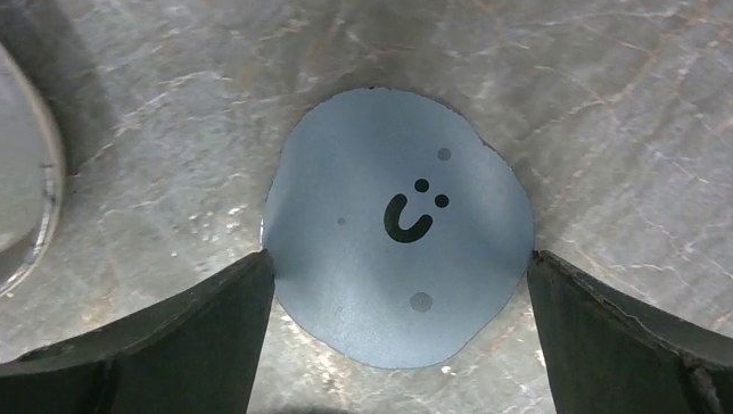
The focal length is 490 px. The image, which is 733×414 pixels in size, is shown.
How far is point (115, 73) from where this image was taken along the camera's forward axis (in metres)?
0.15

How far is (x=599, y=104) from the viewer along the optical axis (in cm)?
13.9

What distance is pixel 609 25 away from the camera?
133 millimetres

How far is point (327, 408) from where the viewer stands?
0.17 m

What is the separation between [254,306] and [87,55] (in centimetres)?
8.8

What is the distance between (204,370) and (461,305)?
0.08 m

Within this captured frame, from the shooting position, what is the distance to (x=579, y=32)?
0.13 metres

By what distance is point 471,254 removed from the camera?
0.489 ft

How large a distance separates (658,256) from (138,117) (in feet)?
0.54

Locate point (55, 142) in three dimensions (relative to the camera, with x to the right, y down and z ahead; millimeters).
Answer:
(-84, -17, 139)

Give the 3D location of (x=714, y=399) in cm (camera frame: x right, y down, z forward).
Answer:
(4.3, 2.4, 5.8)

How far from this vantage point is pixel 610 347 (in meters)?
0.09

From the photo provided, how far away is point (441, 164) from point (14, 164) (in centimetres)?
12.7

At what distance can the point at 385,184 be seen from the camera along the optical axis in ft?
0.48

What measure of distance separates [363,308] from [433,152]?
0.175 feet

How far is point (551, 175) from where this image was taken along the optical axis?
14.6 cm

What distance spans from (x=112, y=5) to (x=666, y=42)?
0.16 metres

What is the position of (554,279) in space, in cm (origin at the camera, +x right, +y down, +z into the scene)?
(4.8, 1.8, 12.2)
